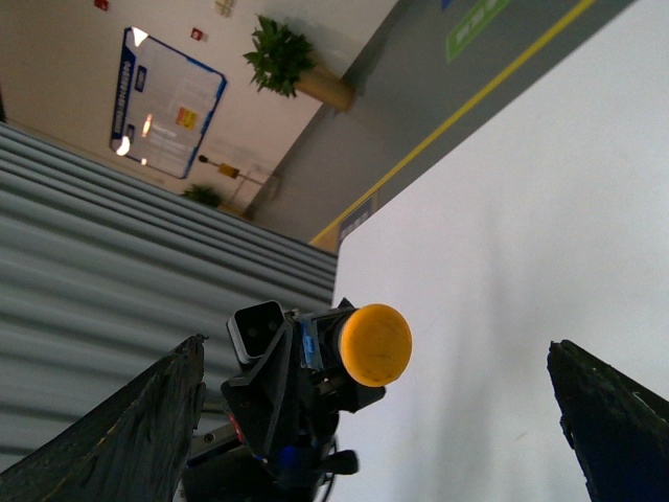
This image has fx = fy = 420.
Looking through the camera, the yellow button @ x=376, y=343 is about 16.7 centimeters away.
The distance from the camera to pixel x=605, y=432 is 8.1 centimeters.
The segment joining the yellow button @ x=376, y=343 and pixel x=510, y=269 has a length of 39.0 centimeters.
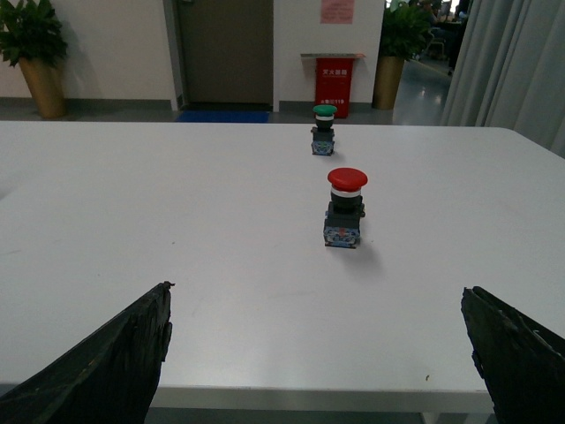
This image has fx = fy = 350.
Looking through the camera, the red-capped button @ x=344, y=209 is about 33.9 centimeters away.
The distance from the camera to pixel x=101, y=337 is 7.4 centimeters.
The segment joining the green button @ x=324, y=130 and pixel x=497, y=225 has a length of 28.8 centimeters.
